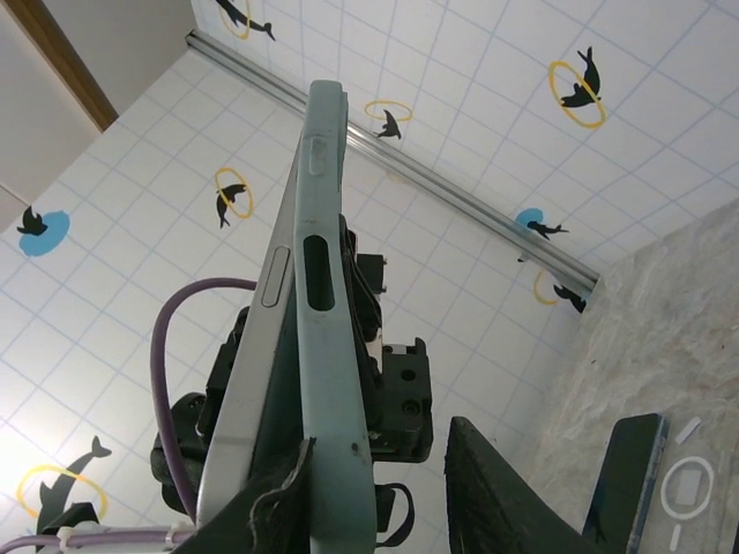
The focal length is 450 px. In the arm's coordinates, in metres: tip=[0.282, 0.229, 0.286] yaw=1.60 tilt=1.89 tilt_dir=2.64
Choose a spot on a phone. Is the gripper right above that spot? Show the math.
Phone: pixel (625, 487)
Going straight down, the gripper lands at: (383, 442)
Error right in the image ≈ 0.030 m
Error up in the image ≈ 0.357 m, after correcting for the viewing angle (in raw pixels, the point is below the landing spot)
Image right, in the arm's axes = (cos(yaw), sin(yaw)) = (cos(1.60), sin(1.60)) = (-0.029, 1.000)
Image up, in the arm's axes = (-sin(yaw), cos(yaw)) = (-1.000, -0.029)
Move = error right × image right + error up × image up = 0.030 × (-0.029, 1.000) + 0.357 × (-1.000, -0.029) = (-0.358, 0.020) m
New position = tip + move = (0.282, 0.229) + (-0.358, 0.020) = (-0.076, 0.249) m
Distance to move = √((-0.358)² + 0.020²) = 0.359 m
Lined up (within 0.02 m)? 0.359 ≥ 0.02, so no
